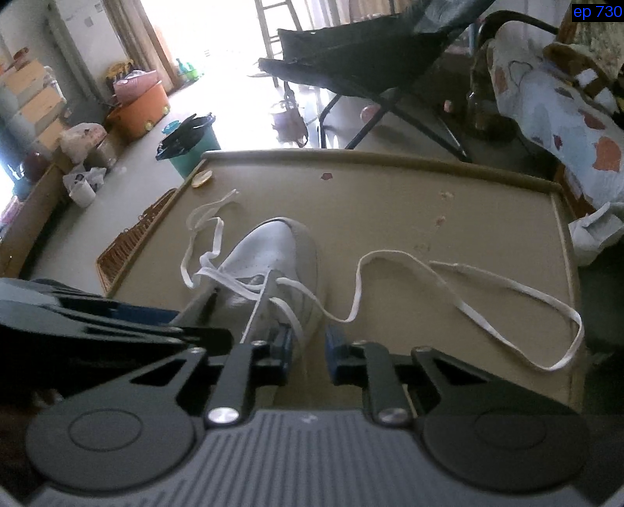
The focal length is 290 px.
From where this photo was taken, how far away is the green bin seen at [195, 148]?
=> The depth is 96.9 cm.
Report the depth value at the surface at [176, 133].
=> 99.5 cm, roughly.
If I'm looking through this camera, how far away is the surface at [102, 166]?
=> Around 163.6 cm.
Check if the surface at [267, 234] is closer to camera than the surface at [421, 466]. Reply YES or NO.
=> NO
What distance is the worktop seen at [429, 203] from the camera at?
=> That's 26.6 cm.
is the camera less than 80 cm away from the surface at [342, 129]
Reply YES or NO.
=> NO
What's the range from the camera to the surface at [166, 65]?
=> The surface at [166, 65] sits about 226.6 cm away.
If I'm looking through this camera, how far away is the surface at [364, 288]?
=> Maybe 23.0 cm.
